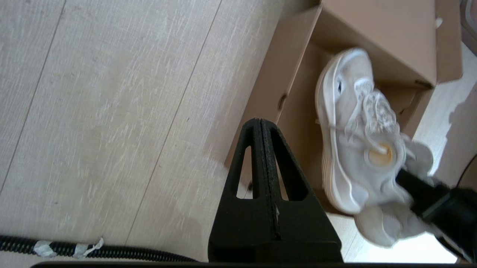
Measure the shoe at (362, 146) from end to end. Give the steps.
Real size: about 28.2 cm
Endpoints: (353, 48), (368, 205)
Size in pixels = sqrt((368 - 353)^2 + (205 - 48)^2) = 158 px
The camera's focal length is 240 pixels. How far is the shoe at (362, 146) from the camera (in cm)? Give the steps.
Distance from the camera = focal length * real size / size in pixels = 240 * 28.2 / 158 = 42.8 cm
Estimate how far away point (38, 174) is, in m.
0.40
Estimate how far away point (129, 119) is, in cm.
42.9
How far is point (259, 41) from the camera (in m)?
0.48
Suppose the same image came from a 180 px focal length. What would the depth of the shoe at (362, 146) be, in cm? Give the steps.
Distance from the camera = focal length * real size / size in pixels = 180 * 28.2 / 158 = 32.1 cm
